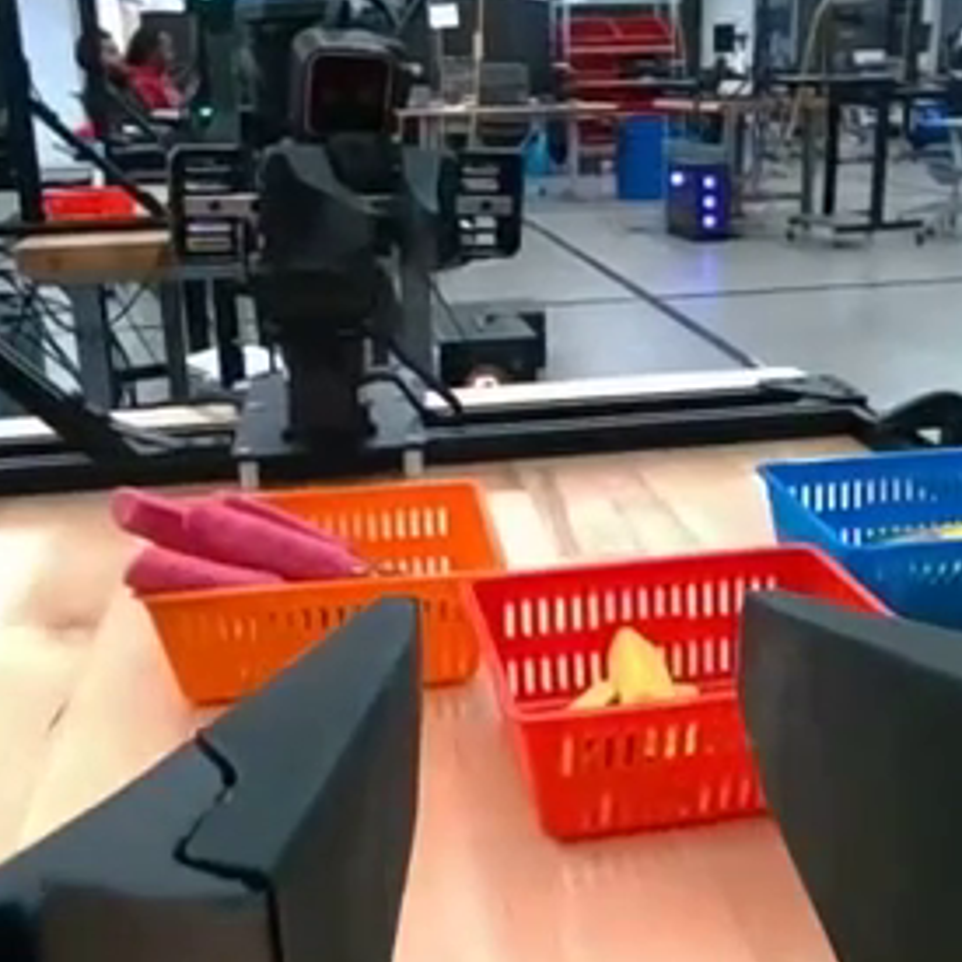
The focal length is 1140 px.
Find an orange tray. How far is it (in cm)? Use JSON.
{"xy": [411, 526], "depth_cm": 56.7}
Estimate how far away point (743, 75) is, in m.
4.77
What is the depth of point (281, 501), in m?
0.56
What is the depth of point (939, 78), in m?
4.71
